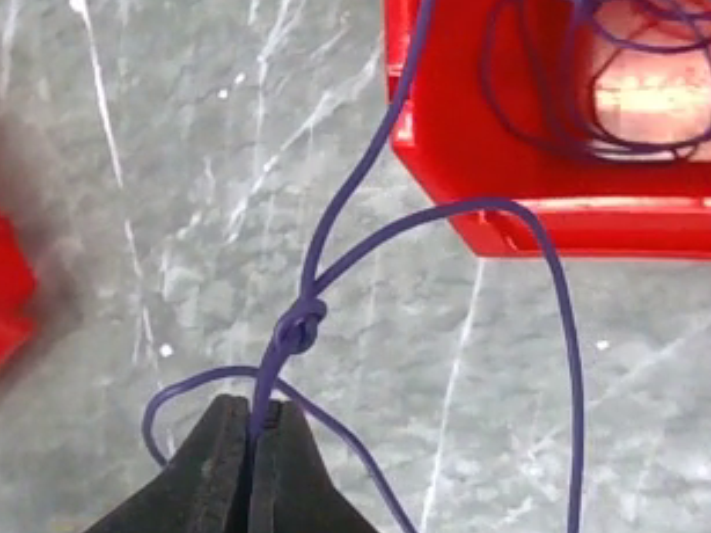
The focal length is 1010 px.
Q: Order the spot at (267, 184) and the spot at (499, 8) by distance to the camera: which is closest?
A: The spot at (499, 8).
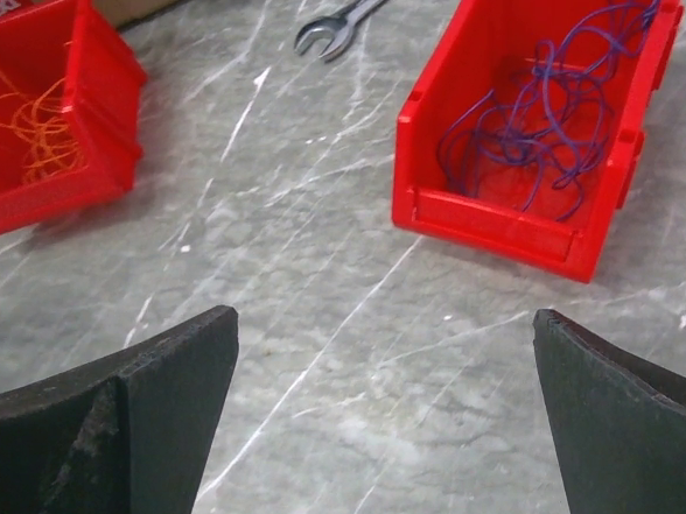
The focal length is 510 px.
Q: Order the spot at (41, 302) and the spot at (271, 276) by distance to the camera: which is closest?
A: The spot at (271, 276).
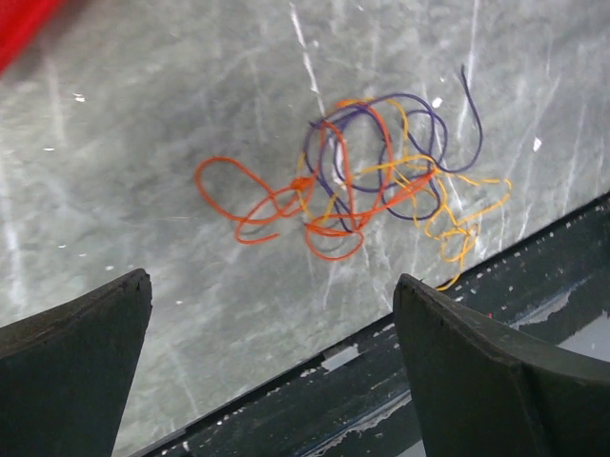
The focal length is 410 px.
Q: Order the spot at (172, 20) and the spot at (410, 297) by distance to the camera: which is closest?
A: The spot at (410, 297).
